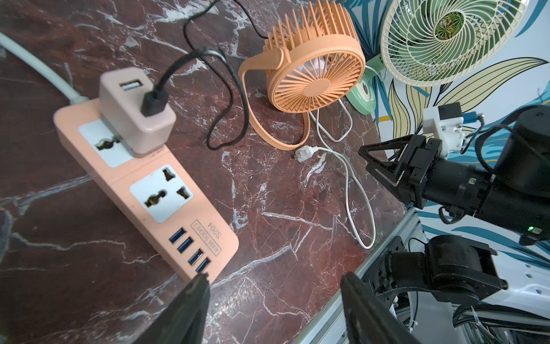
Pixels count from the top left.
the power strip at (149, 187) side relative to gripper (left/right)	left
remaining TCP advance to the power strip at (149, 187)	7 cm
